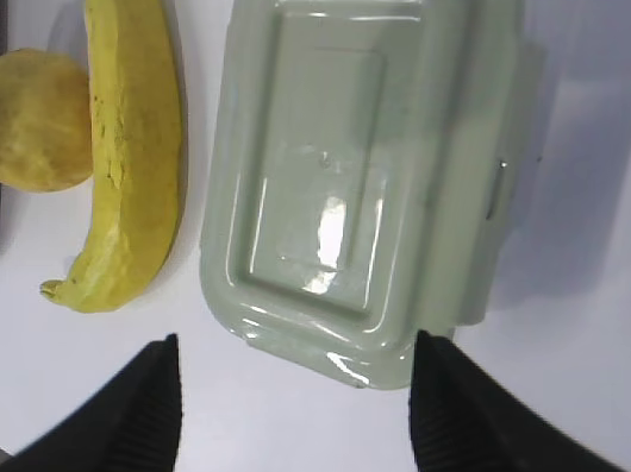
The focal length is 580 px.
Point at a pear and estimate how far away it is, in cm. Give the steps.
Location: (16, 139)
Edge pixels: (3, 55), (3, 183)
Apparent size = 183 - 55 = 128 px
Real size ~ 6.4 cm
Distance from the camera = focal length * real size / apparent size = 580 * 6.4 / 128 = 29.0 cm
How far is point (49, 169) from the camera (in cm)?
30.1
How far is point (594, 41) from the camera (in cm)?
20.1
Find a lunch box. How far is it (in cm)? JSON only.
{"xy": [355, 180], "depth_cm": 18.5}
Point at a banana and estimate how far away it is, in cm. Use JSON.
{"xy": [129, 144], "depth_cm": 27.5}
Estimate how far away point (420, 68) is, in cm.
17.1
